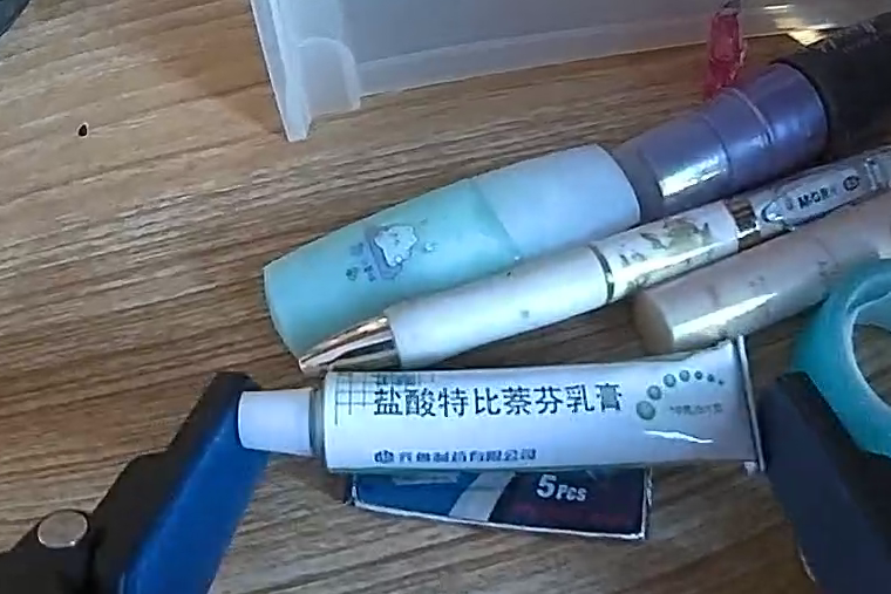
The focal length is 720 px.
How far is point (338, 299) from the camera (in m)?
0.120
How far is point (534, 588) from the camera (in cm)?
10.5
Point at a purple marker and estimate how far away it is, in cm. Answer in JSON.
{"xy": [749, 138], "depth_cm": 14.0}
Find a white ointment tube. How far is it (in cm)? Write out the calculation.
Location: (515, 408)
Opposite edges: (496, 369), (499, 471)
Size in the image = sqrt((499 - 496)^2 + (471 - 369)^2) = 102 px
Actual size: about 1.5 cm
Distance = focal length * actual size / size in the image = 720 * 1.5 / 102 = 10.6 cm
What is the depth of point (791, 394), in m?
0.100
